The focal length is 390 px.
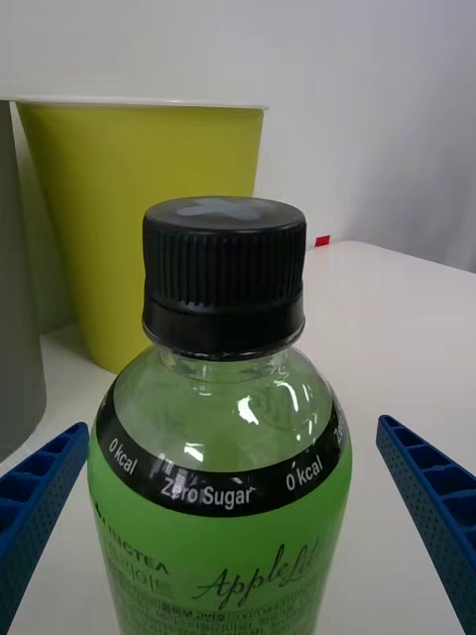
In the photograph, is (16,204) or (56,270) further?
(56,270)

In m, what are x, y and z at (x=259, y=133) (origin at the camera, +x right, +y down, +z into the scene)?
(0.019, -0.154, 0.321)

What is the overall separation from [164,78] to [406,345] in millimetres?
400

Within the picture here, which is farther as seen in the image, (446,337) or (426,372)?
(446,337)

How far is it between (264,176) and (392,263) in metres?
0.272

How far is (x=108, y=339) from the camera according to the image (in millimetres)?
352

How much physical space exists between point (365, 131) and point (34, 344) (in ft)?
2.131

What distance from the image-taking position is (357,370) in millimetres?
388

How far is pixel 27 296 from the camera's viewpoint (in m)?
0.276

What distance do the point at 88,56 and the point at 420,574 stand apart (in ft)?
1.618

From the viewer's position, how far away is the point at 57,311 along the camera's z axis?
1.449ft

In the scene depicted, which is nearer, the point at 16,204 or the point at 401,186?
the point at 16,204

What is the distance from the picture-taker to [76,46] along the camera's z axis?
363 millimetres

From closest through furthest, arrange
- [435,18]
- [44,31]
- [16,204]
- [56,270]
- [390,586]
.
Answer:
[390,586] < [16,204] < [44,31] < [56,270] < [435,18]

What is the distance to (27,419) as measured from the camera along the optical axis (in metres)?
0.293

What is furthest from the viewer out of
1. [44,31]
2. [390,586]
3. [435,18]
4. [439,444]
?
[435,18]

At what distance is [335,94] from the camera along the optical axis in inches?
24.13

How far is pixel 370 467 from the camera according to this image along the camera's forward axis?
280 mm

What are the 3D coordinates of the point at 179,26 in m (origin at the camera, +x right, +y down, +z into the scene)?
(-0.062, -0.320, 0.421)

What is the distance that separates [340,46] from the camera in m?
0.583

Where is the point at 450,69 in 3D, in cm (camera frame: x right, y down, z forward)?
(41.1, -47.9, 74.0)

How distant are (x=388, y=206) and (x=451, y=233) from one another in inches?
11.68

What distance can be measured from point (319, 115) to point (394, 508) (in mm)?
571
